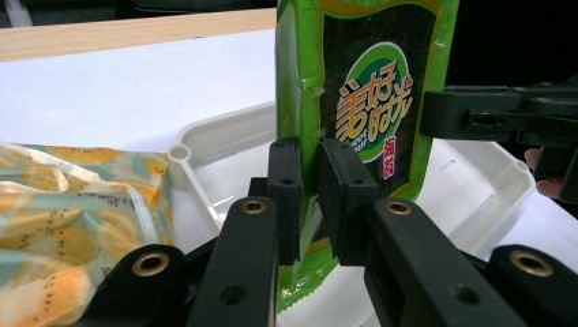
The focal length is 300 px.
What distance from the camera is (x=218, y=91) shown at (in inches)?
12.78

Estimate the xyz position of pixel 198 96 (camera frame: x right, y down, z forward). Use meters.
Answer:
(-0.096, -0.072, 0.312)

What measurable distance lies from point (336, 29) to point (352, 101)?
2.7 cm

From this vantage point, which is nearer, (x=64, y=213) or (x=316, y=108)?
(x=316, y=108)

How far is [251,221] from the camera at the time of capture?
67 mm

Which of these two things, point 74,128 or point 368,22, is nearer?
point 368,22

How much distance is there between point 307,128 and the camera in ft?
0.32

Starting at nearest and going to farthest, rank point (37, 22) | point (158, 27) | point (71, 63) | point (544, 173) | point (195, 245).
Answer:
point (544, 173) → point (195, 245) → point (71, 63) → point (158, 27) → point (37, 22)

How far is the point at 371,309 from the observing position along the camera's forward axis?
219 millimetres

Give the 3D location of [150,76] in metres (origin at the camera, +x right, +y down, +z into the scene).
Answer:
(-0.147, -0.092, 0.312)

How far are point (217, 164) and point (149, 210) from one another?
0.309 feet

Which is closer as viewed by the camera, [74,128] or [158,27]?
[74,128]

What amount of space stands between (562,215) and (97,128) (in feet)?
1.61

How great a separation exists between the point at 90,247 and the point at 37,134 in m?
0.16

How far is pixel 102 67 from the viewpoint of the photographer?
11.91 inches

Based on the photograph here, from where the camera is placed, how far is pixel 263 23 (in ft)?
1.50

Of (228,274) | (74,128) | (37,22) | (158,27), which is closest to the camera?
(228,274)

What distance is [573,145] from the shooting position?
0.12 meters

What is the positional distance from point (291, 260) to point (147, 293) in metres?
0.04

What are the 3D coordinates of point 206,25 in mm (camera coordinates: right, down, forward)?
(-118, -198, 420)

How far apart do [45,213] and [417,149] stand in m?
0.18

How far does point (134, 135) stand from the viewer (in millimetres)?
262

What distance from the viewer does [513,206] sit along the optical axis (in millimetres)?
267
